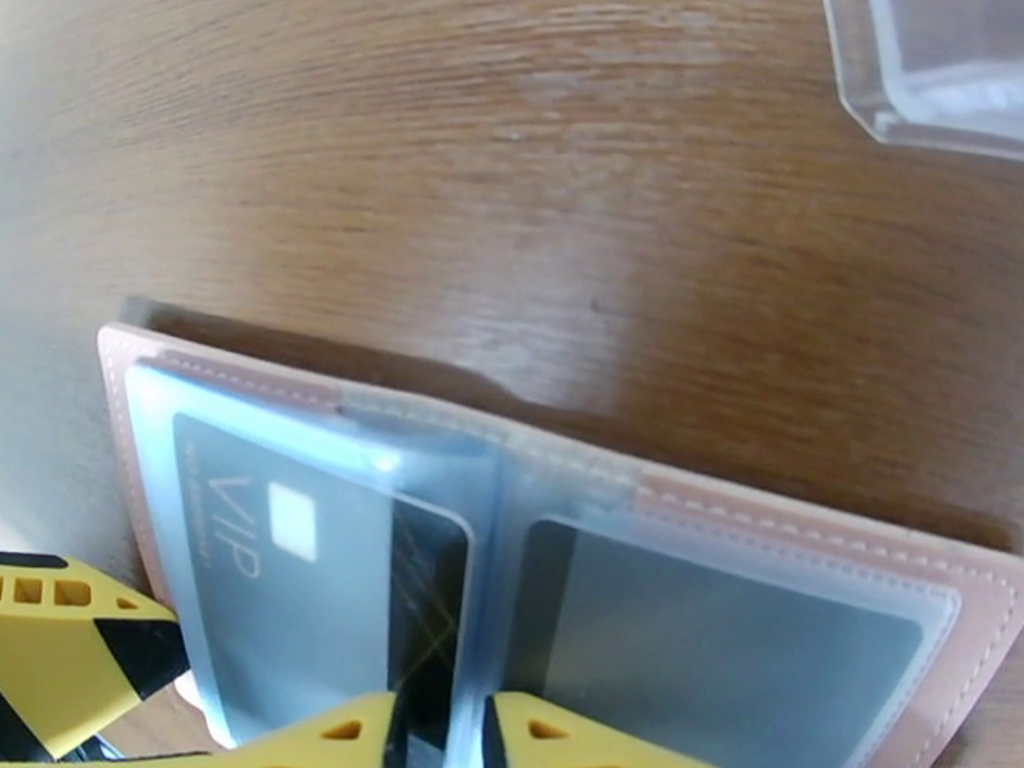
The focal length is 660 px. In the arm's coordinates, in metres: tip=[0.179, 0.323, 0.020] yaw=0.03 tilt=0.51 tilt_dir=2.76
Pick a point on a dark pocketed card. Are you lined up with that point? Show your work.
Dark pocketed card: pixel (329, 579)
Where the gripper would land: (479, 700)
Error right in the image ≈ -0.019 m
Error up in the image ≈ 0.021 m
Image right, in the arm's axes = (cos(yaw), sin(yaw)) = (cos(0.03), sin(0.03)) = (1.000, 0.030)
Image up, in the arm's axes = (-sin(yaw), cos(yaw)) = (-0.030, 1.000)
Move = error right × image right + error up × image up = -0.019 × (1.000, 0.030) + 0.021 × (-0.030, 1.000) = (-0.020, 0.020) m
New position = tip + move = (0.179, 0.323) + (-0.020, 0.020) = (0.159, 0.343) m
Distance to move = √((-0.020)² + 0.020²) = 0.028 m
Lined up (within 0.02 m)? 0.028 ≥ 0.02, so no
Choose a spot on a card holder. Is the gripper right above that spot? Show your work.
Card holder: pixel (804, 646)
Where the gripper would land: (479, 700)
Error right in the image ≈ 0.044 m
Error up in the image ≈ 0.023 m
Image right, in the arm's axes = (cos(yaw), sin(yaw)) = (cos(0.03), sin(0.03)) = (1.000, 0.030)
Image up, in the arm's axes = (-sin(yaw), cos(yaw)) = (-0.030, 1.000)
Move = error right × image right + error up × image up = 0.044 × (1.000, 0.030) + 0.023 × (-0.030, 1.000) = (0.043, 0.024) m
New position = tip + move = (0.179, 0.323) + (0.043, 0.024) = (0.222, 0.347) m
Distance to move = √(0.043² + 0.024²) = 0.049 m
Lined up (within 0.02 m)? 0.049 ≥ 0.02, so no
